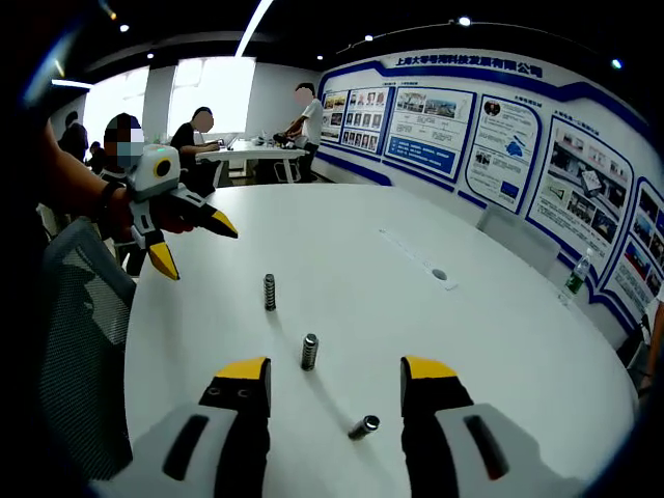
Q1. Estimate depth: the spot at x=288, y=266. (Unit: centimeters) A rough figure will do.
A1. Somewhere near 39 centimeters.

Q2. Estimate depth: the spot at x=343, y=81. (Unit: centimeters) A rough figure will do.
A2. Somewhere near 305 centimeters.

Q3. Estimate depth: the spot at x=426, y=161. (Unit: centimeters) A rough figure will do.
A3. Somewhere near 218 centimeters.

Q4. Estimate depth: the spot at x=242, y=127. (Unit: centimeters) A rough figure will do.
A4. Somewhere near 355 centimeters.

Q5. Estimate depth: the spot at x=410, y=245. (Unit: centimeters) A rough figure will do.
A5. Somewhere near 56 centimeters.

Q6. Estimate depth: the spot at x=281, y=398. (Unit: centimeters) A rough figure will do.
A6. Somewhere near 19 centimeters.

